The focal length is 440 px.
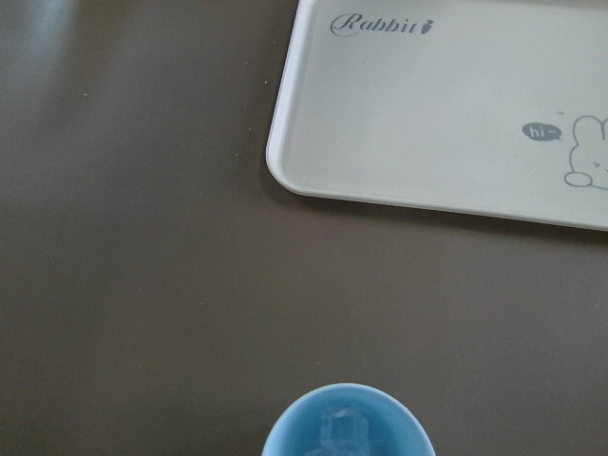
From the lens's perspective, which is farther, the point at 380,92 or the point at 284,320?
the point at 380,92

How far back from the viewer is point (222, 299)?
0.988 feet

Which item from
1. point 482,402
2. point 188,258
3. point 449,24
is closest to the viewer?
point 482,402

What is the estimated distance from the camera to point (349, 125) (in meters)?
0.346

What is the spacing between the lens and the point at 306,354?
0.284 m

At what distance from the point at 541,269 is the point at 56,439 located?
33.3 centimetres

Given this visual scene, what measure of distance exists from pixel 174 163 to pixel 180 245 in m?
0.069

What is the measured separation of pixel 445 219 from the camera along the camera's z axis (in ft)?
1.027

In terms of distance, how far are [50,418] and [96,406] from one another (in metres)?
0.030

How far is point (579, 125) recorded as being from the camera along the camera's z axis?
333 mm

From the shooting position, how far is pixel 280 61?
0.377 metres

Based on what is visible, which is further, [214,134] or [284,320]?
[214,134]

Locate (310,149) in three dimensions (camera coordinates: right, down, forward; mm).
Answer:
(4, -60, 340)

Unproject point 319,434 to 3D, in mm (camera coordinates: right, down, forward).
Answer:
(8, 118, 249)

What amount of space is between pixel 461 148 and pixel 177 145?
0.221 meters

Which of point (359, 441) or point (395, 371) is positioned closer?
point (359, 441)

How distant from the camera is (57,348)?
0.295 m

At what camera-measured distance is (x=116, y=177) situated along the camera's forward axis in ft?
1.126

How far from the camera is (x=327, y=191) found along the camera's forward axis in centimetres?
31.8

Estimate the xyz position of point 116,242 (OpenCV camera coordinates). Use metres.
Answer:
(-0.138, 0.012, 0.322)

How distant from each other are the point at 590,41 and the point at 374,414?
0.348 m

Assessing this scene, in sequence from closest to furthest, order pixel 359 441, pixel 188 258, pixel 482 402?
pixel 359 441 < pixel 482 402 < pixel 188 258

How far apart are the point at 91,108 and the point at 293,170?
0.184 meters
